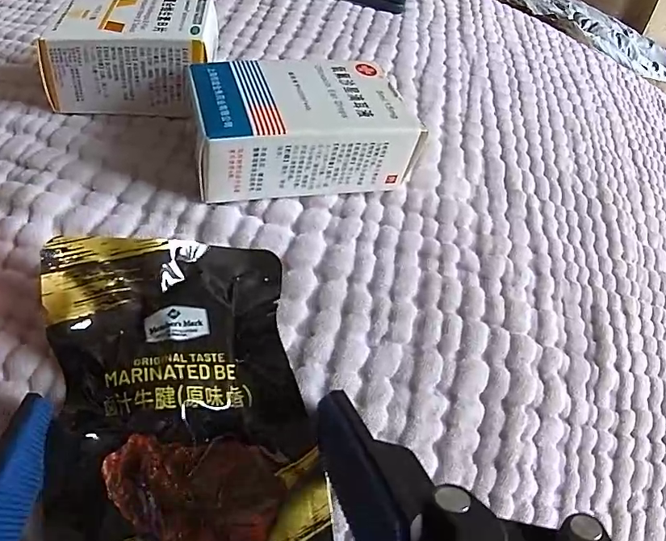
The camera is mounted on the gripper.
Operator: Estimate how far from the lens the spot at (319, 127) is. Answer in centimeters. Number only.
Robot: 14.6
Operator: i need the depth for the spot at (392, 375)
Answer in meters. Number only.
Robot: 0.140
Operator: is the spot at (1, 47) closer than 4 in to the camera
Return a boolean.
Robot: False
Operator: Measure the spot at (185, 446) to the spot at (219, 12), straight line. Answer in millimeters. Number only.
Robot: 220
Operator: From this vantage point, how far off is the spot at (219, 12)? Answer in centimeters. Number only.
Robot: 23.3
